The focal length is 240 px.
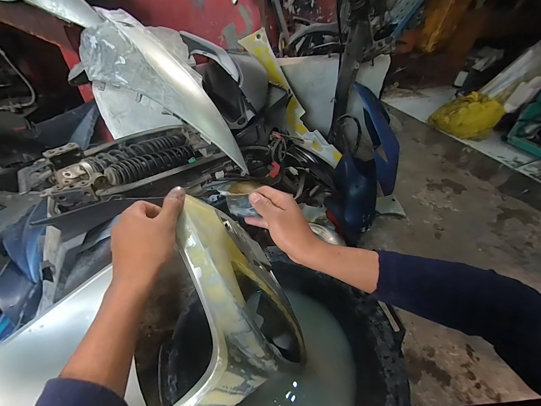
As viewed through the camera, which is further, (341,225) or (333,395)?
(341,225)

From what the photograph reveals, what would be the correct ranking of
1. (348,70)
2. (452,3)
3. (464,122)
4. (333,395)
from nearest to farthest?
1. (333,395)
2. (348,70)
3. (464,122)
4. (452,3)

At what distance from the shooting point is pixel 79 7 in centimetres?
66.0

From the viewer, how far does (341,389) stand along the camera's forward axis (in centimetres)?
59.7

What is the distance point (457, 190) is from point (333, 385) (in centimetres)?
105.0

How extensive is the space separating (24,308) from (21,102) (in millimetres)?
914

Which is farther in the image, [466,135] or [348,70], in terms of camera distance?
[466,135]

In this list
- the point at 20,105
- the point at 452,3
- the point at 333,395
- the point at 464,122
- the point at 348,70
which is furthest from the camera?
the point at 452,3

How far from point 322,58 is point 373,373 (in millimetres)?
1089

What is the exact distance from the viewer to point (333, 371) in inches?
24.42

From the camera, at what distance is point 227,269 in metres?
0.338

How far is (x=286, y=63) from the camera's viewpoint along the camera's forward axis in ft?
2.964

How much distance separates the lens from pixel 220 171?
626 mm

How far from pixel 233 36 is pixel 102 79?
1046 millimetres

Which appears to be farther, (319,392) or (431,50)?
(431,50)

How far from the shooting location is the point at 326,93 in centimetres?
106.3

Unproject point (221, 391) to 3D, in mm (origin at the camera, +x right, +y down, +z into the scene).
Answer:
(-72, 280, 353)

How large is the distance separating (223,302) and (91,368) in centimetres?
15.9

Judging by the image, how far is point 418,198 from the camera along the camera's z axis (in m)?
1.107

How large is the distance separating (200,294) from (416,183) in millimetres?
1181

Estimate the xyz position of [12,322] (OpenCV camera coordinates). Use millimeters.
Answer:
(-649, 300, 598)

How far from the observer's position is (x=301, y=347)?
532 millimetres

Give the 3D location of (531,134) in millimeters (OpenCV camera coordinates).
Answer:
(1234, -325, 1122)
